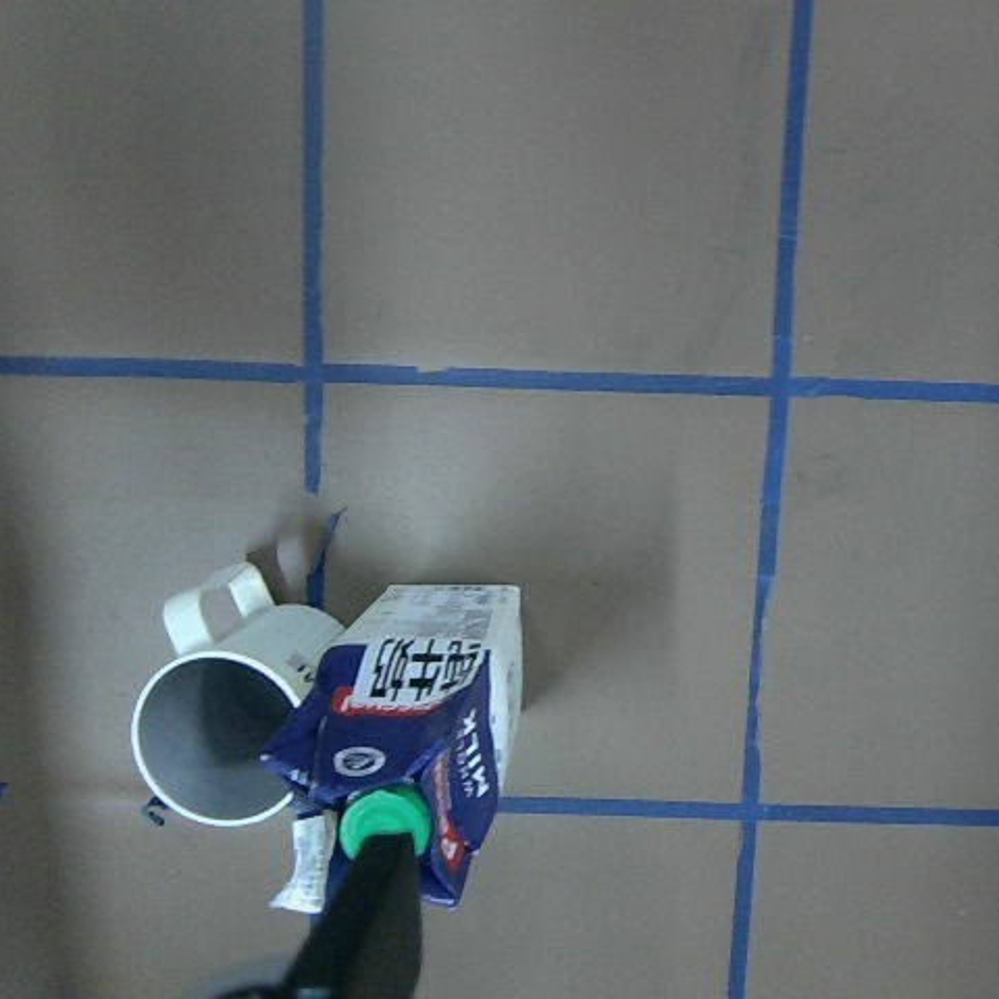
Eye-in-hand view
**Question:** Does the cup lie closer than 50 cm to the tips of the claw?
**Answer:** Yes.

